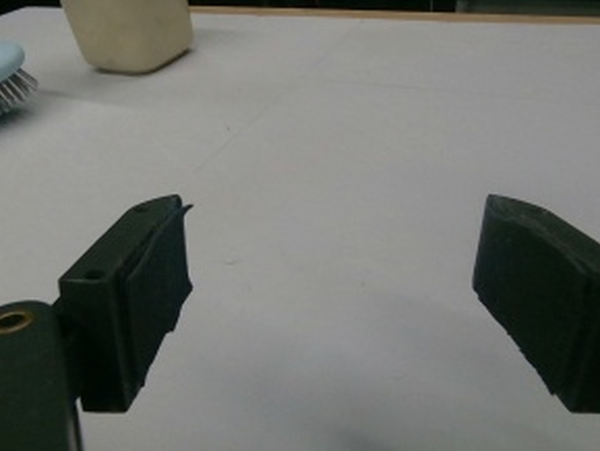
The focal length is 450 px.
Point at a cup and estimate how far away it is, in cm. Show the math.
Position in the image: (129, 17)
Endpoints: (69, 19), (189, 19)
Size in pixels = 189 - 69 = 120 px
Physical size: about 9.5 cm
Distance = focal length * physical size / size in pixels = 450 * 9.5 / 120 = 35.6 cm
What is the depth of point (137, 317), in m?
0.07
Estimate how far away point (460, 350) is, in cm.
14.6
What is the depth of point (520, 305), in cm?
8.6
